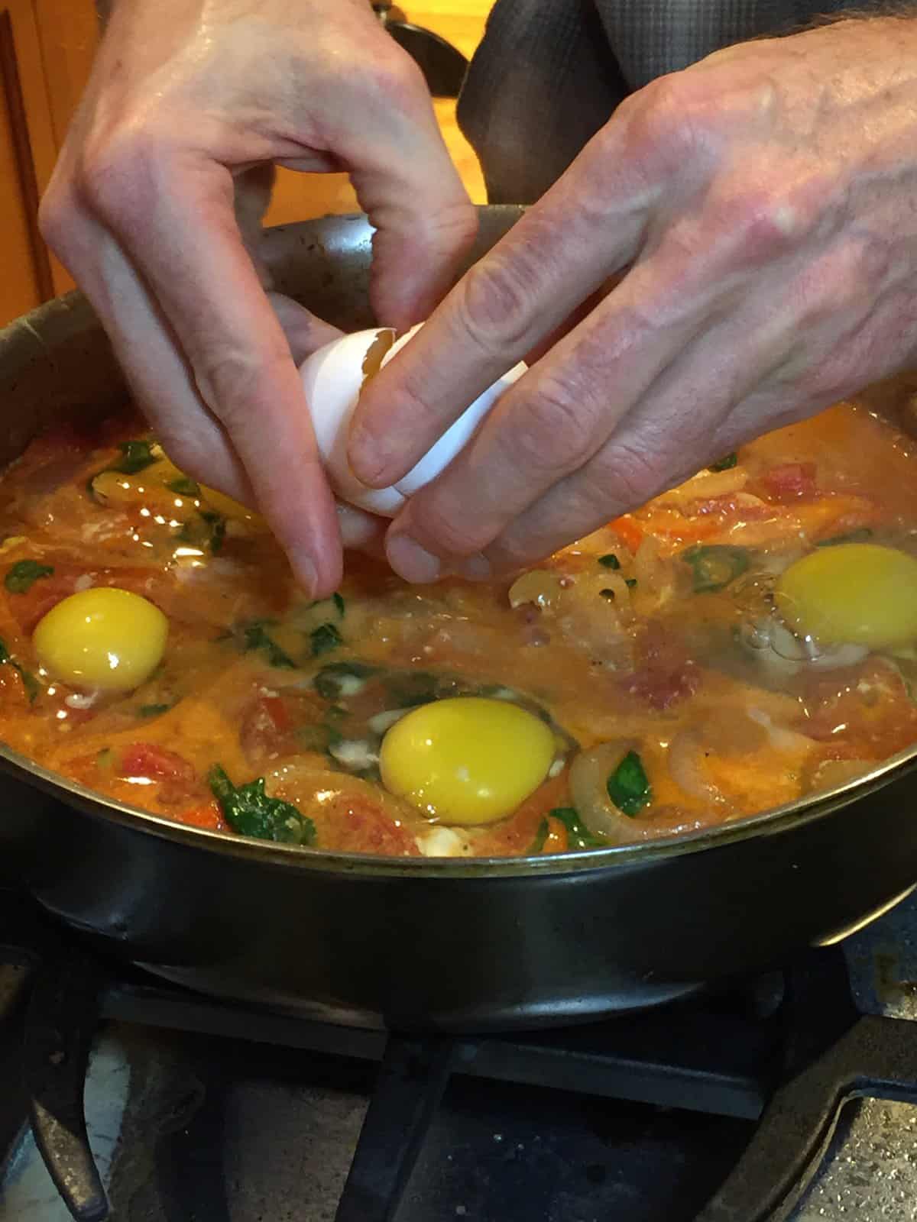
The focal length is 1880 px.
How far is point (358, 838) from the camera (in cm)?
43.1
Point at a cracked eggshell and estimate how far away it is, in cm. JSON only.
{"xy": [341, 403], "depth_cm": 45.0}
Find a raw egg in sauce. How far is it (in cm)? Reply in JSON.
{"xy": [468, 758], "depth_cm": 44.0}
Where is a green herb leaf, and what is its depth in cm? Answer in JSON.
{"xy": [260, 812], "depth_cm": 43.2}
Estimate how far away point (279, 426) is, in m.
0.425
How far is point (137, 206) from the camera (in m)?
0.416
